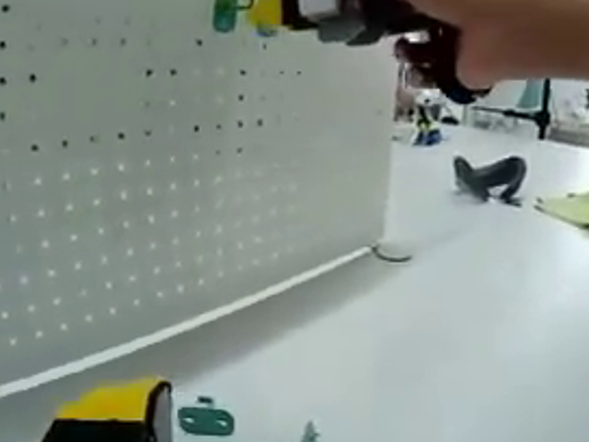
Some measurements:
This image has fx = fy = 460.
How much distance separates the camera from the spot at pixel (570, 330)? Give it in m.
Approximately 0.447 m.
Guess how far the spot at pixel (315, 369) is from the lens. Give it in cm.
I'd estimate 41.3 cm.
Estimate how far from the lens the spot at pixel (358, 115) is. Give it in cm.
The depth is 56.9 cm.
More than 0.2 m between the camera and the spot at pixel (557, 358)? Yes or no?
yes
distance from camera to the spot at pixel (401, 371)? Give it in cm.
It's about 40.8 cm away.
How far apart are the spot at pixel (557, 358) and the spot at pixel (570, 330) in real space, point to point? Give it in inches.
~2.6 in
